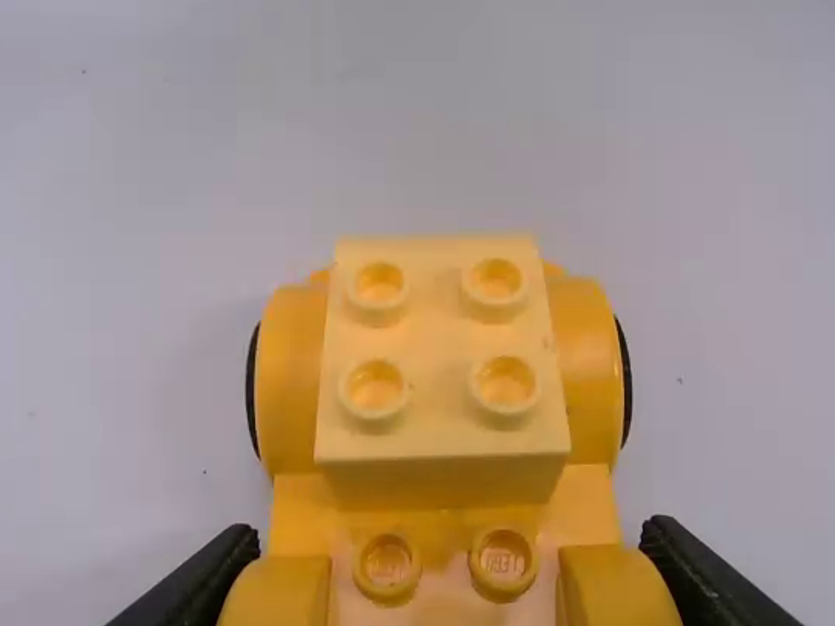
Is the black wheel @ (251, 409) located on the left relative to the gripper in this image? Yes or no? yes
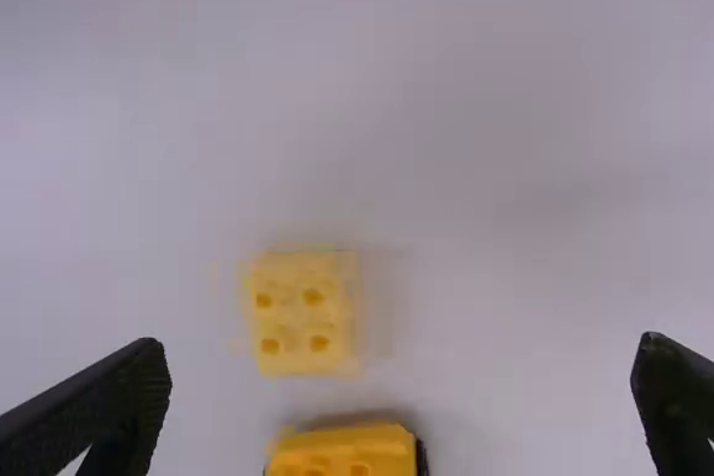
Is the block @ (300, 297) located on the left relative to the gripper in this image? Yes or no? yes
